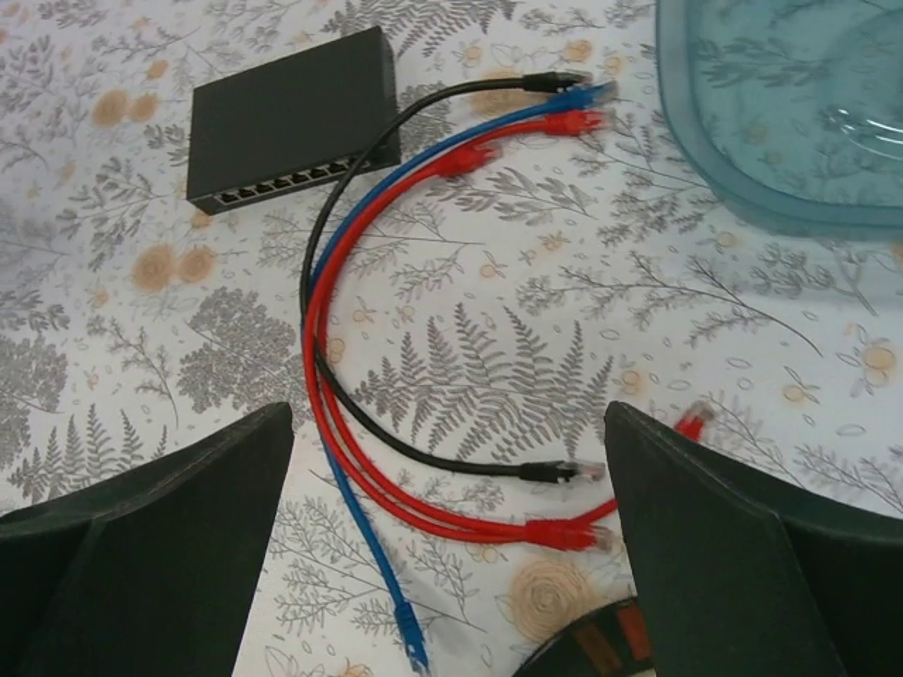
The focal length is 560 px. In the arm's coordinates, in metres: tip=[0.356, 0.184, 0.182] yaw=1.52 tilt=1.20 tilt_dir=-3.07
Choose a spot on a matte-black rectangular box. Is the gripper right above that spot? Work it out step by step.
Matte-black rectangular box: at (284, 126)
Going straight down, the gripper lands at: (538, 466)
Gap right in the image ≈ -0.165 m
Gap up in the image ≈ 0.235 m
Image right, in the arm's axes = (cos(yaw), sin(yaw)) = (cos(1.52), sin(1.52)) = (0.051, 0.999)
Image up, in the arm's axes = (-sin(yaw), cos(yaw)) = (-0.999, 0.051)
Move = gap right × image right + gap up × image up = -0.165 × (0.051, 0.999) + 0.235 × (-0.999, 0.051) = (-0.243, -0.153) m
Goal = tip + move = (0.356, 0.184) + (-0.243, -0.153) = (0.113, 0.031) m
Distance to move = √((-0.243)² + (-0.153)²) = 0.287 m
Lined up (within 0.02 m)? 0.287 ≥ 0.02, so no
